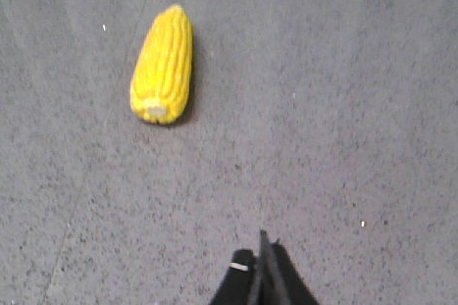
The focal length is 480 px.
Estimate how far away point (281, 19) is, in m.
0.582
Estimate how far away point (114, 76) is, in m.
0.493
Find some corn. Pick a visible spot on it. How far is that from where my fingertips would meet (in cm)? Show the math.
Where the fingertips would meet: pixel (265, 284), depth ≈ 11.7 cm
Corn: pixel (159, 87), depth ≈ 41.8 cm
Forward = object depth - fingertip depth = 41.8 - 11.7 = 30.1 cm
Right of the fingertips ≈ -8.4 cm
Down from the fingertips ≈ -8.8 cm
Total distance = sqrt(forward^2 + right^2 + down^2) = sqrt(30.1^2 + (-8.4)^2 + (-8.8)^2) = 32.5 cm
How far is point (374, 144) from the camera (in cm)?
43.0
